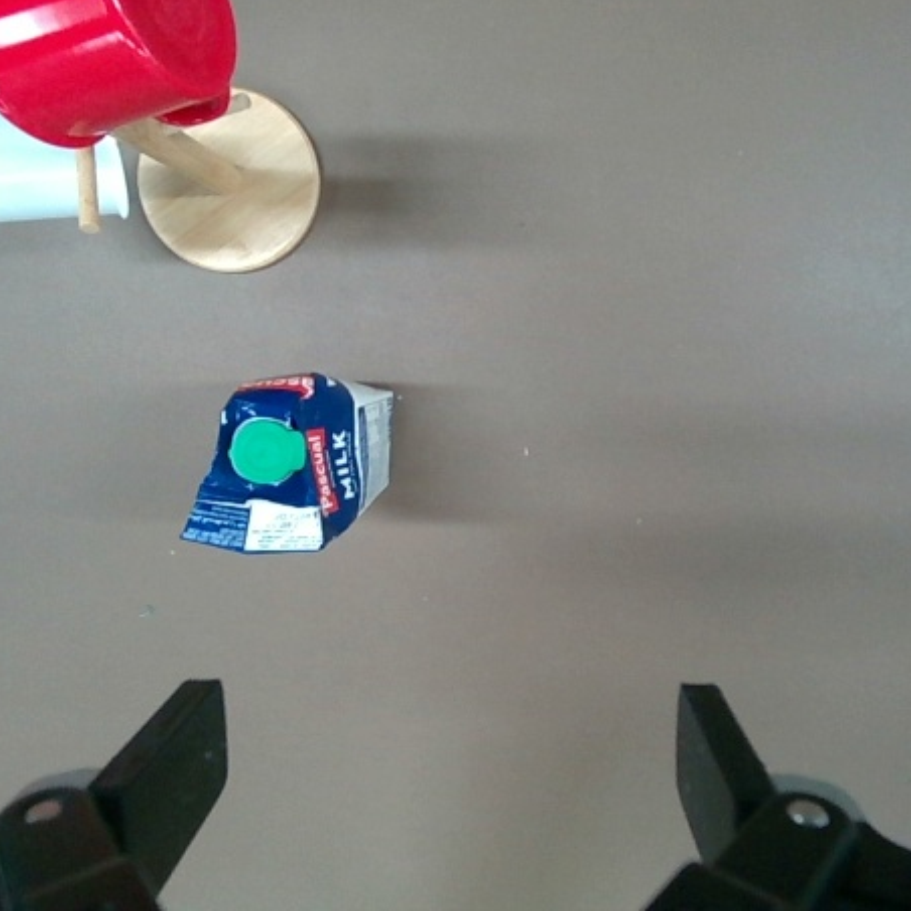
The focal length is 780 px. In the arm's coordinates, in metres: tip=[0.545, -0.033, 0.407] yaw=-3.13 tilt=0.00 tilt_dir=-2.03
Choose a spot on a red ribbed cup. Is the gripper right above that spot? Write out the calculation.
Red ribbed cup: at (89, 35)
Spot straight below the gripper: (486, 472)
Offset right in the image ~ -0.123 m
Offset up in the image ~ 0.188 m
Image right, in the arm's axes = (cos(yaw), sin(yaw)) = (cos(-3.13), sin(-3.13)) = (-1.000, -0.012)
Image up, in the arm's axes = (-sin(yaw), cos(yaw)) = (0.012, -1.000)
Move = offset right * image right + offset up * image up = -0.123 * (-1.000, -0.012) + 0.188 * (0.012, -1.000) = (0.125, -0.187) m
Goal = tip + move = (0.545, -0.033) + (0.125, -0.187) = (0.670, -0.220) m
Distance to move = sqrt(0.125**2 + (-0.187)**2) = 0.225 m
Lined up (within 0.02 m)? 0.225 >= 0.02, so no
